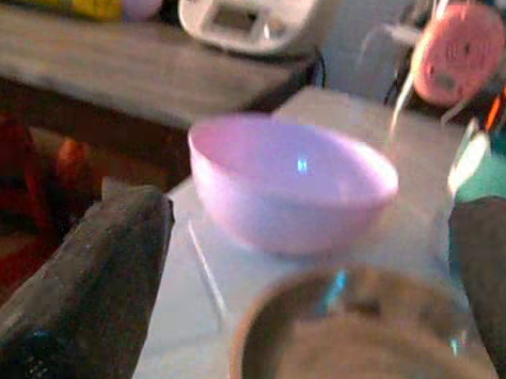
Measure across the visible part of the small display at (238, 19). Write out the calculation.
Actual span: about 8.5 cm
Edges: (215, 14), (255, 23)
Span in the image = sqrt((255 - 215)^2 + (23 - 14)^2) = 41 px
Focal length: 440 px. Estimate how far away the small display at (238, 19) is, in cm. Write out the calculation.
Distance from the camera = focal length * actual span / span in the image = 440 * 8.5 / 41 = 91.2 cm
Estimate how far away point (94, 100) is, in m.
0.556
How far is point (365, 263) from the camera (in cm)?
31.4
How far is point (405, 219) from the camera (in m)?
0.392
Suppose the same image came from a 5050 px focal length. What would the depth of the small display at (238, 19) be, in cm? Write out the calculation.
Distance from the camera = focal length * actual span / span in the image = 5050 * 8.5 / 41 = 1047.0 cm
